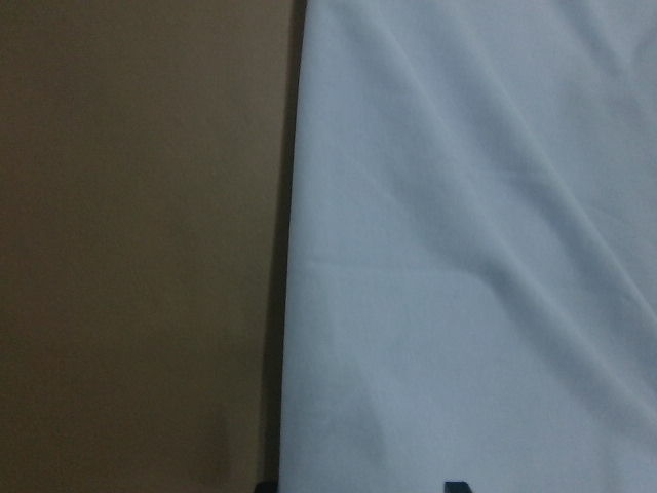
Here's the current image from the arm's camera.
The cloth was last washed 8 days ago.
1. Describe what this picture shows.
A pale, slightly creased piece of fabric lies beside a plain brown surface, with small dark tips just visible at the bottom edge.
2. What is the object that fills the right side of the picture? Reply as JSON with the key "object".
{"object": "cloth"}
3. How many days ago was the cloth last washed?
The cloth was last washed 8 days ago.
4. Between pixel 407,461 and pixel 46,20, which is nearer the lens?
pixel 46,20
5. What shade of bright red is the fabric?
It isn't red; it's pale bluish-white.
